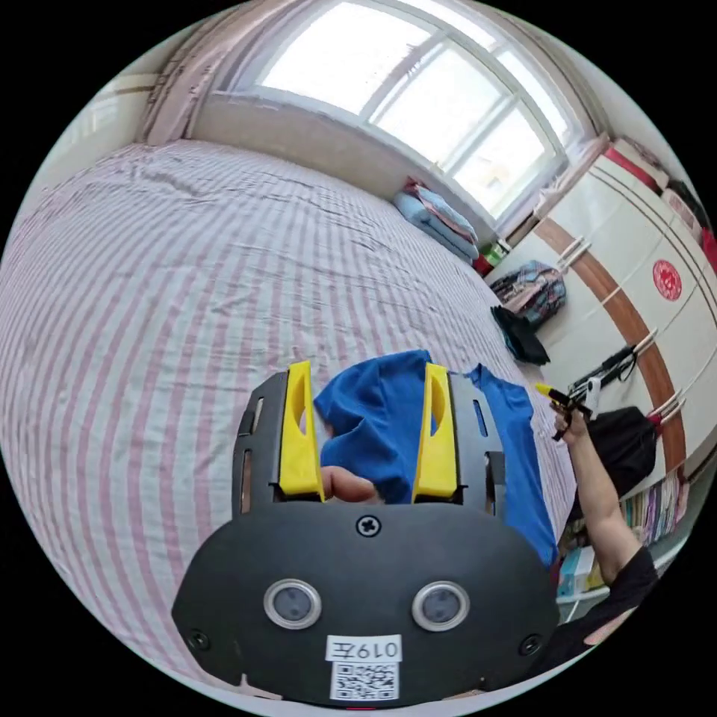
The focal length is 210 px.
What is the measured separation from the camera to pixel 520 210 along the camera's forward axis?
198.8 centimetres

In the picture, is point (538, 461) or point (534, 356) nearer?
point (538, 461)

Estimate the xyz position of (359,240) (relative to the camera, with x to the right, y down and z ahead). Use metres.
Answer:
(-0.005, -0.485, 0.738)

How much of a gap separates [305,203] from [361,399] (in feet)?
2.863

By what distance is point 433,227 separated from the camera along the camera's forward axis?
152.0 cm

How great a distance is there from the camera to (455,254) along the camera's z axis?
1.677m

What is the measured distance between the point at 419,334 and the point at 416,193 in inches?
76.33

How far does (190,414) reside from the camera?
0.208 meters

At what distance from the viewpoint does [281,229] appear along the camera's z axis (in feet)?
1.725

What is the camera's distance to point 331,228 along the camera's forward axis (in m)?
0.685

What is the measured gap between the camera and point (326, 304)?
1.465ft

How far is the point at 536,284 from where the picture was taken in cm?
171.4

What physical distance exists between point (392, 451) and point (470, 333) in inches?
25.69

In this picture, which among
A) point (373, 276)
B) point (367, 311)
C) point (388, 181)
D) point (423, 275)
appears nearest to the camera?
point (367, 311)

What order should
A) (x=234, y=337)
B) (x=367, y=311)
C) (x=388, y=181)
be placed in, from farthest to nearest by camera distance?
(x=388, y=181) → (x=367, y=311) → (x=234, y=337)

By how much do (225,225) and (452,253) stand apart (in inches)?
71.83

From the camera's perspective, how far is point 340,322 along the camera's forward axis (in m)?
0.438

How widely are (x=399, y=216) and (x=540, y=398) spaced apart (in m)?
1.624

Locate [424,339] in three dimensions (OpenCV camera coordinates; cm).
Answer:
(17.3, -6.9, 55.6)

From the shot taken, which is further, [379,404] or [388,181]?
[388,181]

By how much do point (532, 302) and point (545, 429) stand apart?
1.712 meters

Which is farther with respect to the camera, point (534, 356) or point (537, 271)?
point (537, 271)

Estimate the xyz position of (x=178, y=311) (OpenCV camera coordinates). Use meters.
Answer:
(-0.296, -0.086, 0.259)
